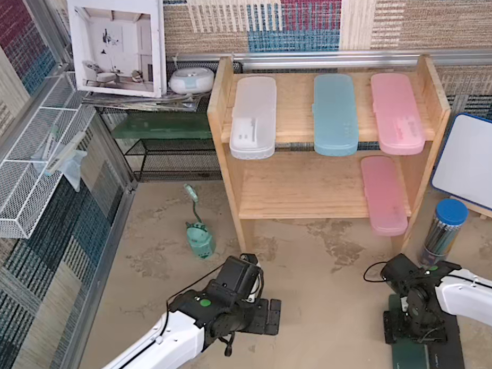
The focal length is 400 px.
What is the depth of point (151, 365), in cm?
49.3
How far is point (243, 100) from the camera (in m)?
0.735
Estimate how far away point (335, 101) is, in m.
0.736
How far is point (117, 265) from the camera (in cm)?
104.0
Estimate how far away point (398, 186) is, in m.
0.909
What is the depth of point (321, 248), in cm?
106.9
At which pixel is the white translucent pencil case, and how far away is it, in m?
(254, 117), 0.702 m
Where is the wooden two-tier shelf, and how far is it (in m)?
(313, 146), 0.665 m
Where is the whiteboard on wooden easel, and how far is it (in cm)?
(473, 156), 95.2 cm
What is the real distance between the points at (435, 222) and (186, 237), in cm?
59.5
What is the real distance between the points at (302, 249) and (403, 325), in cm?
35.4
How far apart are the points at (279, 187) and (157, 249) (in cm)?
40.6
